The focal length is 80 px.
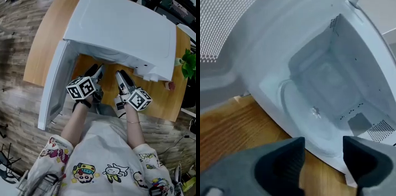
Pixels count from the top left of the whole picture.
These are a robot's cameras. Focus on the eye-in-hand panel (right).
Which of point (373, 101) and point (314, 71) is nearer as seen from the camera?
point (373, 101)

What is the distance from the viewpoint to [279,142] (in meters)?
0.07

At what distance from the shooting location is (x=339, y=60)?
29.0cm

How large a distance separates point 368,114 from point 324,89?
21.0 centimetres

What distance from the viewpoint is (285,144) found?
72mm

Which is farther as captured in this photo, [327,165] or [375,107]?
[375,107]

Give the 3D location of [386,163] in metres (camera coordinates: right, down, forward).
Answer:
(0.045, 0.038, 0.022)

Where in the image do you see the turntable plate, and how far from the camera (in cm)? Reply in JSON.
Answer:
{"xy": [308, 117], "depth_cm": 20.3}

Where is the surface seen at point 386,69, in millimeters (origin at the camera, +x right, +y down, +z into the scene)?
(132, -46, 79)

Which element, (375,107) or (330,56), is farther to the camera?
(330,56)

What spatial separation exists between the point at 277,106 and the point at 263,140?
64 millimetres

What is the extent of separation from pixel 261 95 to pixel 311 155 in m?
0.17

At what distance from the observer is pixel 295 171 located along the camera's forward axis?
0.242ft

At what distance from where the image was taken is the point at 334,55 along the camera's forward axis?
0.29 metres

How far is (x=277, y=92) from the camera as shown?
0.561 feet

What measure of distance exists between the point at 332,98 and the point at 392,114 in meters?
0.25

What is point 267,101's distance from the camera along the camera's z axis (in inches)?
5.93

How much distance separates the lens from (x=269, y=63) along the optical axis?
0.13 m
